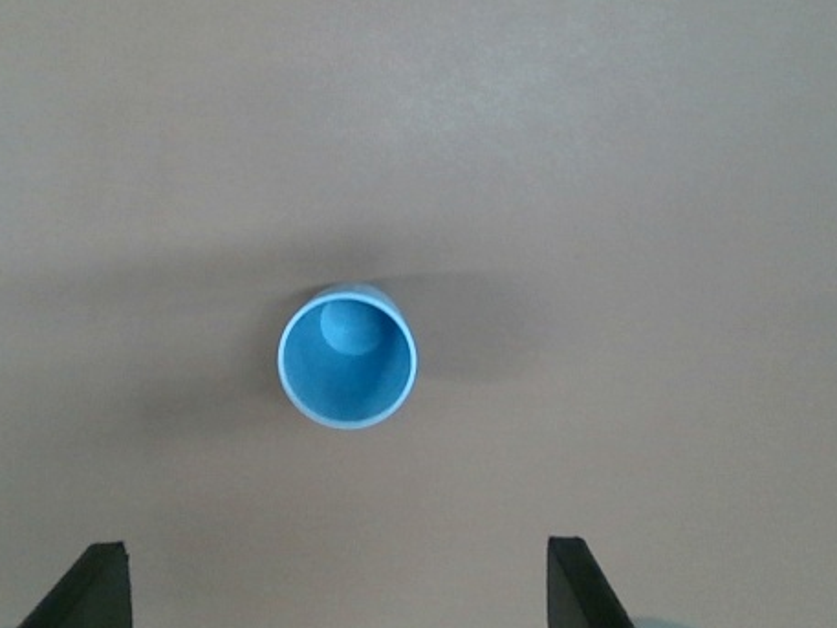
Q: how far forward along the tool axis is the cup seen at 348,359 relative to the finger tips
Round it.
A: approx. 33 centimeters
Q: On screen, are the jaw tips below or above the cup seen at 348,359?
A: below
